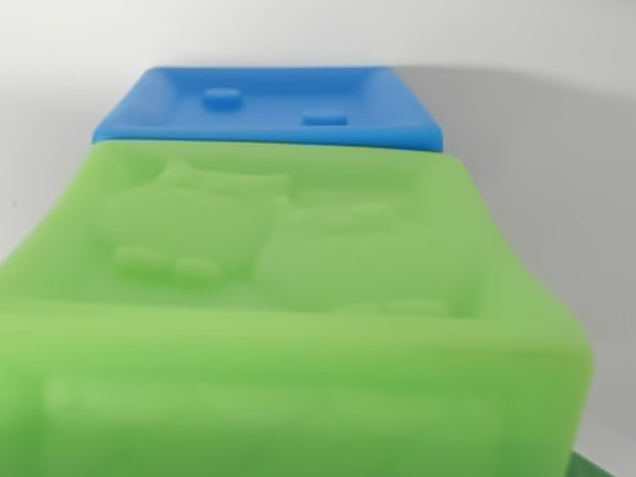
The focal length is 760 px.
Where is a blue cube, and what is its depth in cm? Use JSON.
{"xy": [190, 115], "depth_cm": 13.2}
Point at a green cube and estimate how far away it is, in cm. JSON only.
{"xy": [234, 326], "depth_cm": 6.9}
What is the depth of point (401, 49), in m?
0.164
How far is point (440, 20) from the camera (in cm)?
16.3
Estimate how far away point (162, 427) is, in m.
0.072
